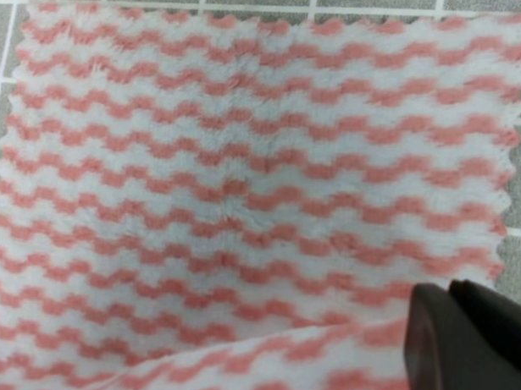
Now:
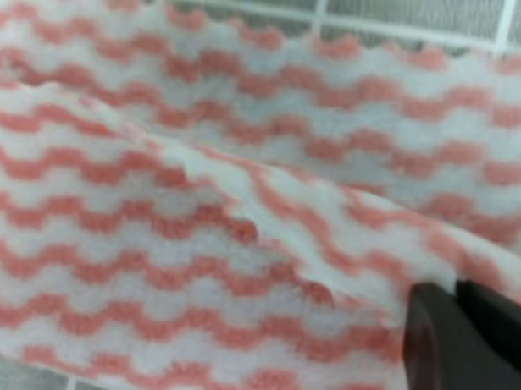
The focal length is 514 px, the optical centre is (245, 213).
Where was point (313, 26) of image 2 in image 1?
[309, 15]
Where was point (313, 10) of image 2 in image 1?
[307, 5]
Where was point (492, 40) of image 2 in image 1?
[433, 8]
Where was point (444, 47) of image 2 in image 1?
[400, 18]
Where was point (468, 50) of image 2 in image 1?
[417, 18]
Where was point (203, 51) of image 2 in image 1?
[234, 41]
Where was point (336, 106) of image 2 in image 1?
[330, 66]
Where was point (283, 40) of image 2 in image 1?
[289, 27]
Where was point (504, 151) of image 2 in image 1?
[449, 81]
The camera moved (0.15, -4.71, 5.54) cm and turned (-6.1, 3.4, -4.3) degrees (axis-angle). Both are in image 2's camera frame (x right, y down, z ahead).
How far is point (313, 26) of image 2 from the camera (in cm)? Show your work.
In image 1: (309, 15)
Lens distortion: small
Corrected for the turn = (309, 15) rotated by (6.1, -3.4, 4.3) degrees = (298, -45)
Parallax in y = -45 − 26 = -71 px
Pixels from centre = -45 − 213 = -258 px
Depth = (focal length × move down − pixels from centre × move ahead) ÷ parallax = (514 × (-4.71) − (-258) × 5.54) ÷ (-71) = (-2420.94 − (-1429.32)) ÷ (-71) = -991.62 ÷ (-71) = 14.0 cm
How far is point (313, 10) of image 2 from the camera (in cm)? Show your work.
In image 1: (307, 5)
Lens distortion: small
Corrected for the turn = (307, 5) rotated by (6.1, -3.4, 4.3) degrees = (297, -56)
Parallax in y = -56 − 10 = -66 px
Pixels from centre = -56 − 213 = -269 px
Depth = (focal length × move down − pixels from centre × move ahead) ÷ parallax = (514 × (-4.71) − (-269) × 5.54) ÷ (-66) = (-2420.94 − (-1490.26)) ÷ (-66) = -930.68 ÷ (-66) = 14.1 cm
